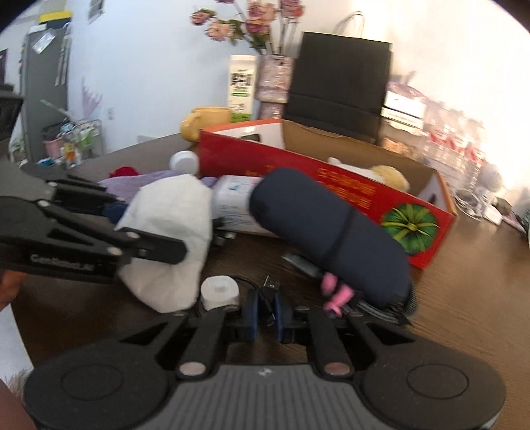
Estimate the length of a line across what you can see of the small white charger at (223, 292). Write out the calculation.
Real span ≈ 2.6 cm
Edges: (200, 294), (239, 291)
Span in the image = sqrt((239 - 200)^2 + (294 - 291)^2) = 39 px
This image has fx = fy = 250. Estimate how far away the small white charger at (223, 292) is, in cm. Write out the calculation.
Depth = focal length * real span / span in the image = 250 * 2.6 / 39 = 16.7 cm
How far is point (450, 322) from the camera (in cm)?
17.1
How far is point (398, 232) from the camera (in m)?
0.225
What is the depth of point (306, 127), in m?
0.448
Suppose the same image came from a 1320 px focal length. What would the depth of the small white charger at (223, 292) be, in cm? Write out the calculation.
Depth = focal length * real span / span in the image = 1320 * 2.6 / 39 = 88.0 cm
